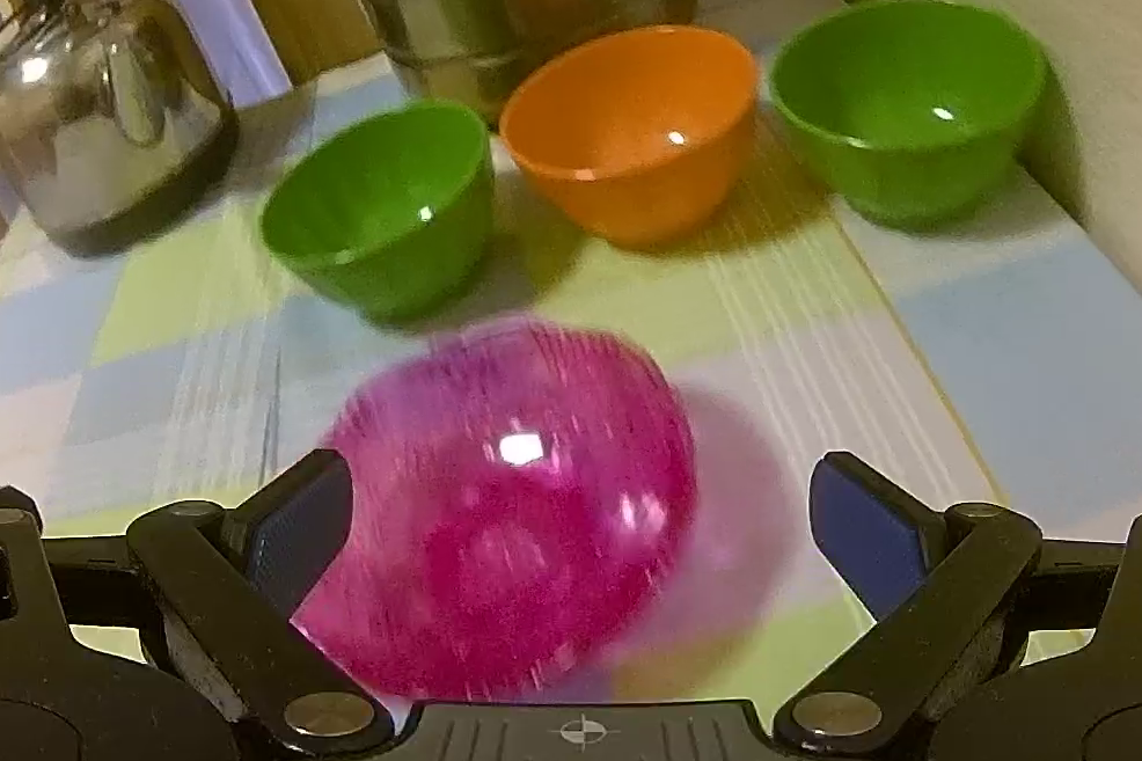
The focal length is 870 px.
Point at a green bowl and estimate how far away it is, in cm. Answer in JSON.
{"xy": [902, 101], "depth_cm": 47.5}
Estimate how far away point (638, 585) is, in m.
0.29
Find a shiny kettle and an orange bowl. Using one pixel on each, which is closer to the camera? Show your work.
Shiny kettle: at (104, 111), depth: about 62.3 cm
Orange bowl: at (631, 127), depth: about 53.7 cm
Comparison: 53.7 < 62.3
Closer: orange bowl
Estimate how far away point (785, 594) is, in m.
0.31
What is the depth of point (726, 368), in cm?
40.9
